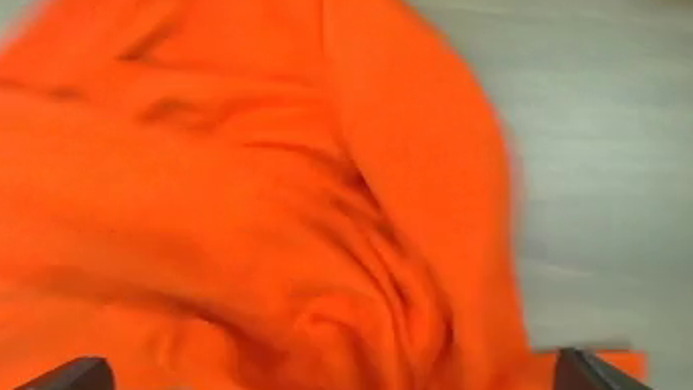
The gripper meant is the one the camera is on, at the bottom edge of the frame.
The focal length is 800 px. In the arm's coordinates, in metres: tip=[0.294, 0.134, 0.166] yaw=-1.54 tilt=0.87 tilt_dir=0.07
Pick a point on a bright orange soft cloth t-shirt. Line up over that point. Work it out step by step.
Bright orange soft cloth t-shirt: at (221, 174)
Spot straight below the gripper: (361, 322)
Error right in the picture ≈ -0.048 m
Error up in the picture ≈ 0.053 m
Picture right, in the arm's axes = (cos(yaw), sin(yaw)) = (cos(-1.54), sin(-1.54)) = (0.031, -1.000)
Picture up, in the arm's axes = (-sin(yaw), cos(yaw)) = (1.000, 0.031)
Move = error right * picture right + error up * picture up = -0.048 * (0.031, -1.000) + 0.053 * (1.000, 0.031) = (0.052, 0.050) m
Target = tip + move = (0.294, 0.134) + (0.052, 0.050) = (0.346, 0.184) m
Length of the move = sqrt(0.052^2 + 0.050^2) = 0.072 m
Lined up already (within 0.02 m)? 0.072 >= 0.02, so no
